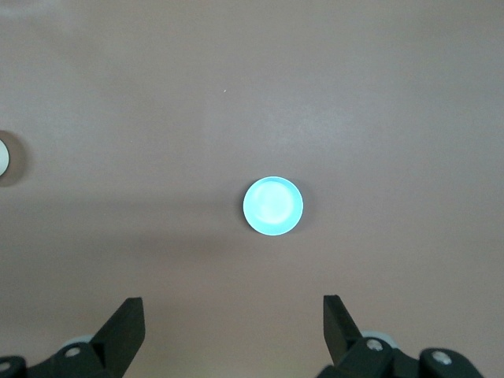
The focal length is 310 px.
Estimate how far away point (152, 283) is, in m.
0.68
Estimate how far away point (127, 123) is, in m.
0.64
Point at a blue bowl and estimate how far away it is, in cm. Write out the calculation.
Pixel: (273, 200)
Edge pixels: (243, 205), (302, 205)
Span in the image = 302 - 243 = 59 px
Physical span ≈ 12.2 cm
Distance = focal length × physical span / span in the image = 310 × 12.2 / 59 = 64.1 cm
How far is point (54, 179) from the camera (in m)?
0.66
